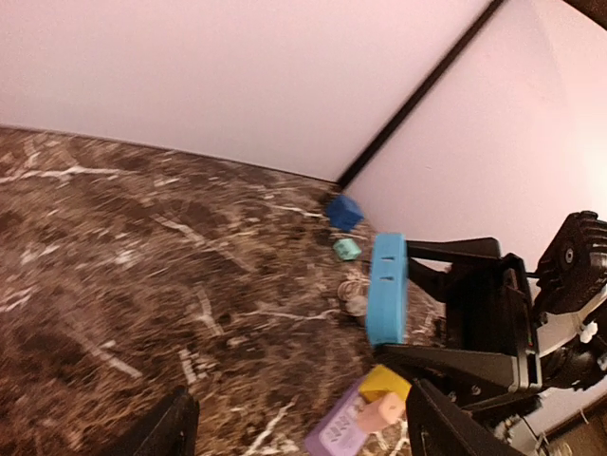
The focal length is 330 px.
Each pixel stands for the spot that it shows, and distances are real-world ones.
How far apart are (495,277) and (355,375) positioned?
0.299 m

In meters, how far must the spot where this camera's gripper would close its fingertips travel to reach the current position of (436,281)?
0.171

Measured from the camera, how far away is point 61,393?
19.6 centimetres

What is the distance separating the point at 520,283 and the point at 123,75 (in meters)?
0.566

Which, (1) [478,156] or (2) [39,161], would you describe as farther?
(1) [478,156]

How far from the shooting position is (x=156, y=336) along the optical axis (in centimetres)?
29.8

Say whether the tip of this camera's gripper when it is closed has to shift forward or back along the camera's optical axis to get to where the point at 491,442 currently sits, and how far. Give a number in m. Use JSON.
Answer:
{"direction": "back", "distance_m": 0.040}

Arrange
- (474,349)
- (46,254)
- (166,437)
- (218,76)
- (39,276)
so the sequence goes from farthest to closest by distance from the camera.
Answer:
(218,76) → (46,254) → (39,276) → (474,349) → (166,437)

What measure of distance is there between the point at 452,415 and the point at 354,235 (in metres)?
0.715

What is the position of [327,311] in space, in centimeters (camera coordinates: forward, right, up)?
(50.2, 5.1, -12.9)

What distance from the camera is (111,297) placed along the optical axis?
294 mm

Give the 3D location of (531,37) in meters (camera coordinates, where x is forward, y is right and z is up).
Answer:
(0.647, 0.678, 0.550)

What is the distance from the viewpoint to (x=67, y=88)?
0.382 metres

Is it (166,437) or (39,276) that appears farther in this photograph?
(39,276)

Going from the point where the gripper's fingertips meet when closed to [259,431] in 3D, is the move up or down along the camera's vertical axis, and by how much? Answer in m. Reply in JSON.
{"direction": "down", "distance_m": 0.152}

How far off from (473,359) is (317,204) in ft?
2.089

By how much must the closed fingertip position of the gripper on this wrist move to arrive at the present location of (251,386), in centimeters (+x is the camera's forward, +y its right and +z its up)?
(23.2, -5.0, -11.6)

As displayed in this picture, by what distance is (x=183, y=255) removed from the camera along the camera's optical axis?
0.402 meters

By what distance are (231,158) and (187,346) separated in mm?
488

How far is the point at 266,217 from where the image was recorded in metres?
0.593

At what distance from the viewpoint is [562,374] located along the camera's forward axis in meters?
0.174

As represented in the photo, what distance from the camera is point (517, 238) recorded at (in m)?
0.714

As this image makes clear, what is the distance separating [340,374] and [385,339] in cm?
29.7

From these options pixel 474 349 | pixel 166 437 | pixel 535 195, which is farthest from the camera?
pixel 535 195

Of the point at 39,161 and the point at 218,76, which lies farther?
the point at 218,76

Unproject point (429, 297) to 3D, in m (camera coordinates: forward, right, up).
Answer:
(0.788, 0.348, -0.178)

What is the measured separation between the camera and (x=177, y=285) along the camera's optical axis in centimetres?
36.3
